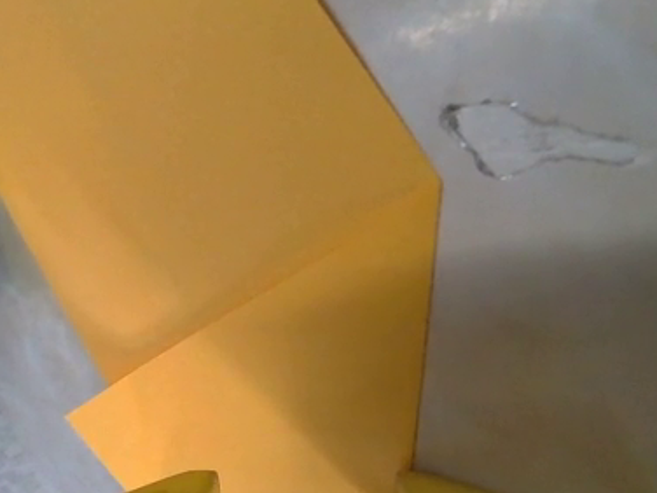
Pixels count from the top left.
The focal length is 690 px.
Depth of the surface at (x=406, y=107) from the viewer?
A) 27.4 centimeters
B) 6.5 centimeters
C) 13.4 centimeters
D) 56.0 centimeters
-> B) 6.5 centimeters
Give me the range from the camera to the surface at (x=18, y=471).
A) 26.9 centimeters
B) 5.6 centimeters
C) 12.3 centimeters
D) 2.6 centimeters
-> A) 26.9 centimeters
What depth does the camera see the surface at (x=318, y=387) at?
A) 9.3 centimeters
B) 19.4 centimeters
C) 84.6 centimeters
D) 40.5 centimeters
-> A) 9.3 centimeters
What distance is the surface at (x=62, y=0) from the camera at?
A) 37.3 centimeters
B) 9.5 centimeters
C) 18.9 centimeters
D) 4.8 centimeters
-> B) 9.5 centimeters
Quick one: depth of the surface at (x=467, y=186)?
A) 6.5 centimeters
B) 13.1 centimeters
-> A) 6.5 centimeters
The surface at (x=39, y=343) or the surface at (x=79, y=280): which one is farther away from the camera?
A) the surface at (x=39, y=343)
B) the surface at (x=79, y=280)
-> A) the surface at (x=39, y=343)
